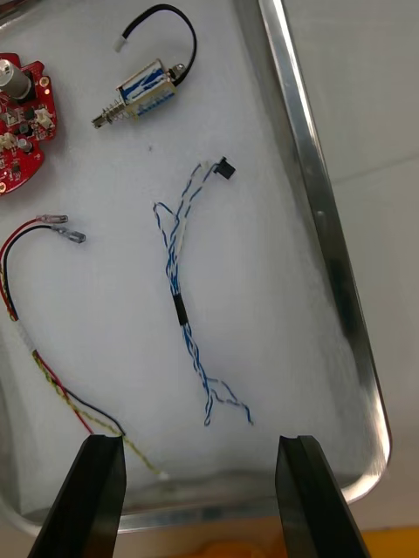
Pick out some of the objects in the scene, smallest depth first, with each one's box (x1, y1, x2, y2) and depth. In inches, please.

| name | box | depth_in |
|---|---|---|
| metal tray | [0, 0, 390, 534] | 8.1 |
| red circuit board | [0, 53, 57, 196] | 8.2 |
| blue white twisted wire | [154, 163, 253, 426] | 8.6 |

